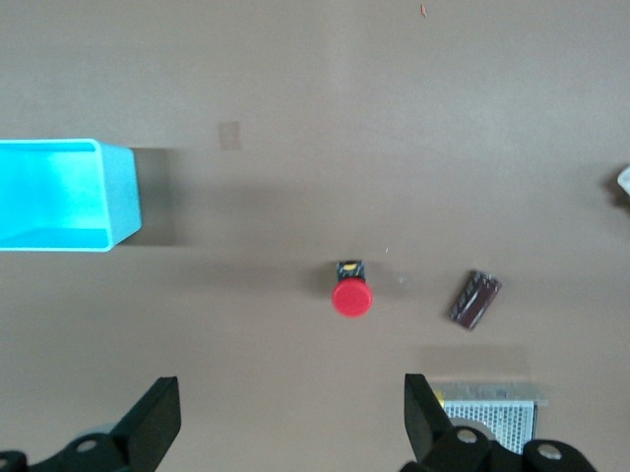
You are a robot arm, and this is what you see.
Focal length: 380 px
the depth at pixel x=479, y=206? Approximately 40.8 cm.
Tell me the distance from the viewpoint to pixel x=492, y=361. Approximately 44.7 cm.
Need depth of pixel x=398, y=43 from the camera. Approximately 37.7 cm.
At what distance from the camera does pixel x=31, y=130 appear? Approximately 42.5 cm.
